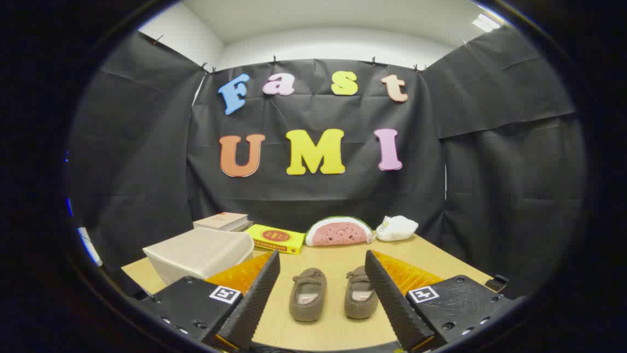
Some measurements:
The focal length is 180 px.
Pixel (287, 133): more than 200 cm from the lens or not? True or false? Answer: False
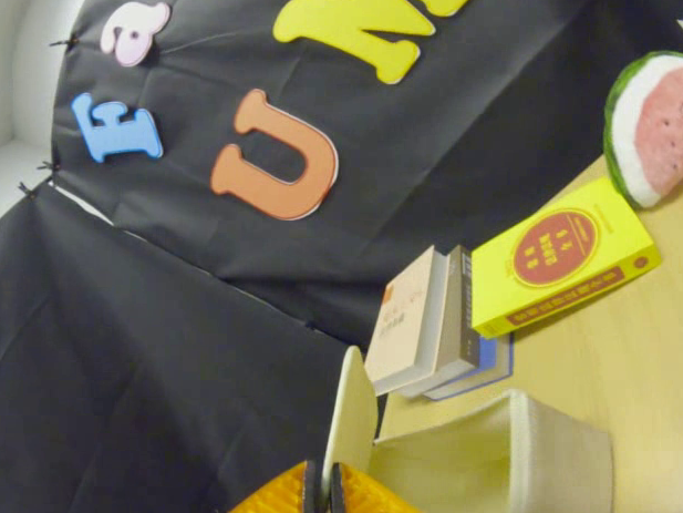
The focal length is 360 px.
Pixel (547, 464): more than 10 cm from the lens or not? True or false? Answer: True
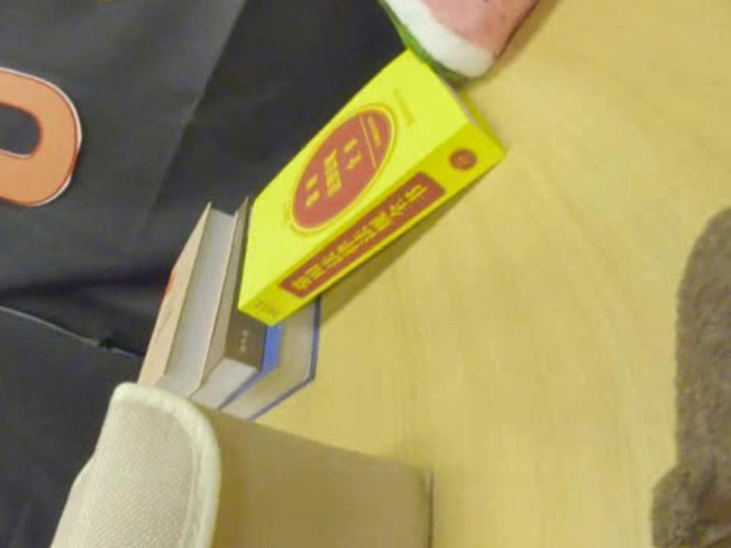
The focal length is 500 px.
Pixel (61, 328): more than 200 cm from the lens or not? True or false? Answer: False
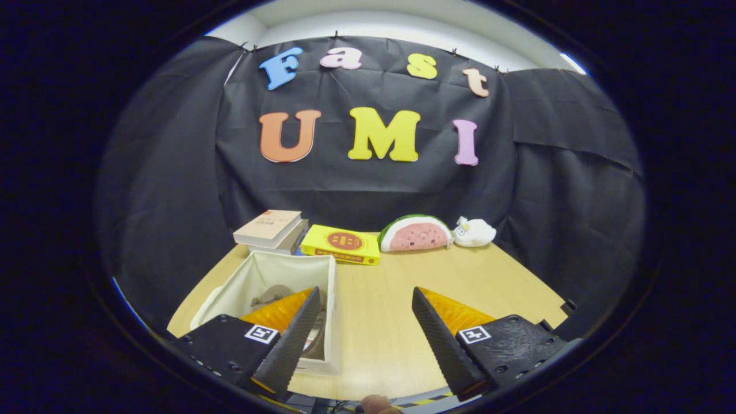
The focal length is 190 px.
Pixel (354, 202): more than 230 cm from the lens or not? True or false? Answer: False
